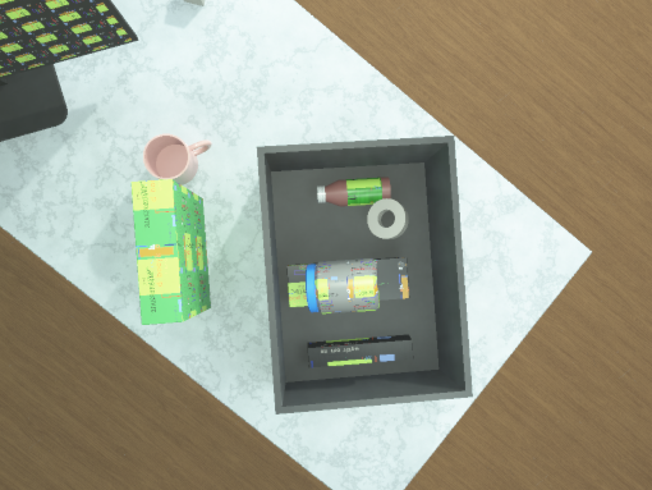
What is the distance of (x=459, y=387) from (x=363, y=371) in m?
0.228

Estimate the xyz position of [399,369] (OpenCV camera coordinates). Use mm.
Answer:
(134, 226, 1283)

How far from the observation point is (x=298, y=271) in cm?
121.3

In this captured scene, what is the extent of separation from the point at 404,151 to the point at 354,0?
0.995 metres

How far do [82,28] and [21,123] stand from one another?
25.8cm

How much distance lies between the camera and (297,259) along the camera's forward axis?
1283mm

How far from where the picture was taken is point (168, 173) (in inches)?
50.34

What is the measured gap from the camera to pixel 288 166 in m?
1.236

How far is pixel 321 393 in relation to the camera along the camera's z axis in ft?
3.748

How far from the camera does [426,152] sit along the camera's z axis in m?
1.171

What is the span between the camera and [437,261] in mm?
1226

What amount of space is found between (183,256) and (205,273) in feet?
0.687

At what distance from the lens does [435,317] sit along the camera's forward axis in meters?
1.287

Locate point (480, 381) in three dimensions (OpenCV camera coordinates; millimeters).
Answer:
(284, 252, 1290)
